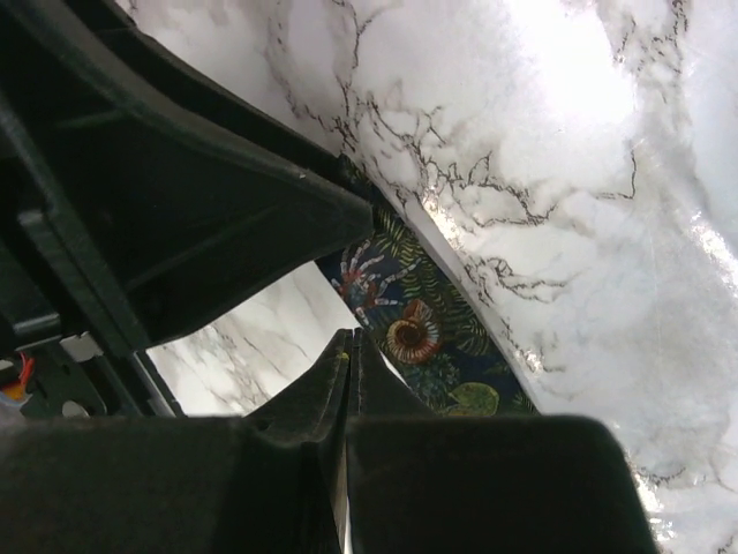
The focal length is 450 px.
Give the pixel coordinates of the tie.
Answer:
(427, 335)

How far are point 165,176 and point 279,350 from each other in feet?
0.42

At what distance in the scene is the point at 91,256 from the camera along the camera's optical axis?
0.328 feet

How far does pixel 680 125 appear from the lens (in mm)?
133

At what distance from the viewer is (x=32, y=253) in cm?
10.1

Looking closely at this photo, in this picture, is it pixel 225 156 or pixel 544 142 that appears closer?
pixel 225 156

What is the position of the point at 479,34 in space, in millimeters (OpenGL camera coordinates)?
(36, 82, -149)

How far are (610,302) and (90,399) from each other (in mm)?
306

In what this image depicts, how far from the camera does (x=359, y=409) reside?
83 millimetres

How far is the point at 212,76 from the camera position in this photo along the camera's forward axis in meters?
0.20

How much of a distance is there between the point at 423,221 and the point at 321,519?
0.419 ft

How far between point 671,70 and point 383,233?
0.10m

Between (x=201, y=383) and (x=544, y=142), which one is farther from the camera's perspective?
(x=201, y=383)

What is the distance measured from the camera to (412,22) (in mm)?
157

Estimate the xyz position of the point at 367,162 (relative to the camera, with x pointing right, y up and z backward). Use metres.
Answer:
(-0.002, 0.046, -0.178)

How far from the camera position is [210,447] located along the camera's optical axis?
33 millimetres

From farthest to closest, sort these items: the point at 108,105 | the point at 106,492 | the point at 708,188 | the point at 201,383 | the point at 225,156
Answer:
the point at 201,383 > the point at 708,188 > the point at 225,156 > the point at 108,105 > the point at 106,492

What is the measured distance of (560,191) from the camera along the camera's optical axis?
15.1 cm
